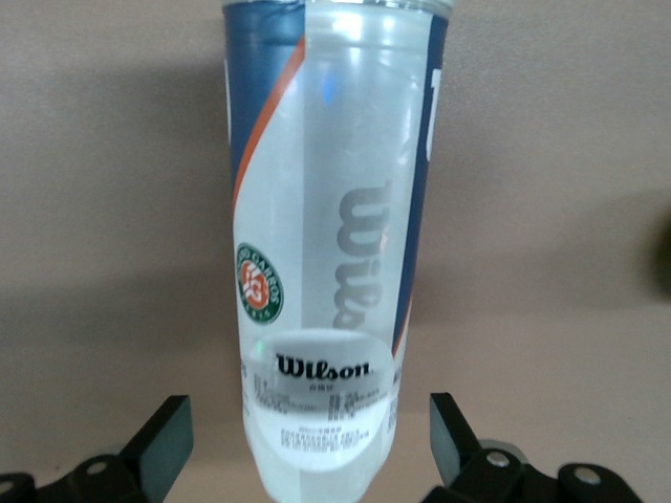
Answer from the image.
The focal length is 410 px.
- Which is nearest the camera out of the surface at (x=165, y=119) and the surface at (x=379, y=111)?
- The surface at (x=379, y=111).
- Need to know how much deeper the surface at (x=232, y=436) is than the surface at (x=133, y=235).
- It's 2.1 inches deeper.
- Given the surface at (x=435, y=78) and the surface at (x=454, y=293), return the one farther from the camera.
- It's the surface at (x=454, y=293).
- Please tell me the depth of the surface at (x=220, y=74) as seen from the camera.
- 6.8 inches from the camera.
